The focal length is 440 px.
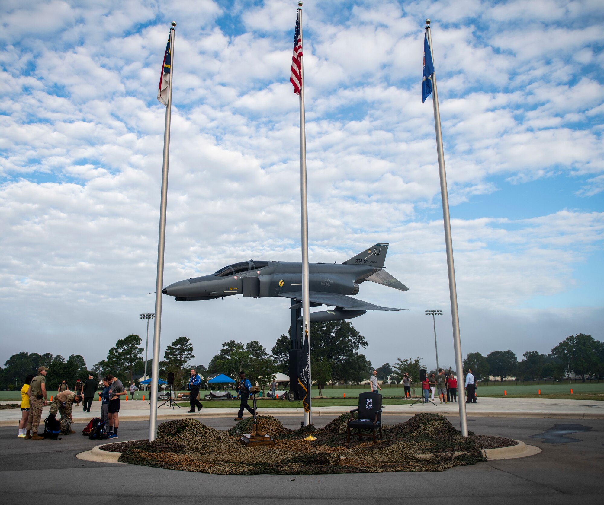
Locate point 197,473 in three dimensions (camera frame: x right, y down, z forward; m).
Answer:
(-1.77, 3.73, 7.38)

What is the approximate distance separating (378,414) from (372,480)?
356 centimetres

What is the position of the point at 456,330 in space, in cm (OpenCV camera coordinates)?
(363, 184, 1030)

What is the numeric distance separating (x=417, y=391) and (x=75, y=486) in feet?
163

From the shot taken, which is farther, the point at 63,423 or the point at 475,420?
the point at 475,420

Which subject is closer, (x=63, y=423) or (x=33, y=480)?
(x=33, y=480)

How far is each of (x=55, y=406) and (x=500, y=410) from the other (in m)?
16.4

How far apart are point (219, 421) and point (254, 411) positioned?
5206 millimetres

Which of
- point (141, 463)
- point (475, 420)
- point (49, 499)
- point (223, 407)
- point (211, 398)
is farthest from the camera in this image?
point (211, 398)

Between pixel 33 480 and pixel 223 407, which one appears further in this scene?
pixel 223 407

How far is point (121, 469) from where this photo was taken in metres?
7.68

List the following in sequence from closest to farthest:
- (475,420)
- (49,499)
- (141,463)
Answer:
(49,499) < (141,463) < (475,420)

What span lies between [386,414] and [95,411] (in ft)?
43.7

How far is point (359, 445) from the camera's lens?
9.52 metres

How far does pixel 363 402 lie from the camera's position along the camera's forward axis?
10.5m

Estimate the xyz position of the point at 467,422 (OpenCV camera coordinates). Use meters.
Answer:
(5.79, 5.93, 15.29)

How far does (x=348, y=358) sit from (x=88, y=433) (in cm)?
6827

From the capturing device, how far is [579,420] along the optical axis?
15.0 meters

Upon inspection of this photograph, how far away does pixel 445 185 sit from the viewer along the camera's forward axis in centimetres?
1114

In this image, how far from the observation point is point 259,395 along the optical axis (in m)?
48.7

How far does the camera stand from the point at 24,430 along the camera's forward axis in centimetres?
1248

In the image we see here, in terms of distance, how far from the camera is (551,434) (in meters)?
11.7

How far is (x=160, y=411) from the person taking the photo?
19.8 metres
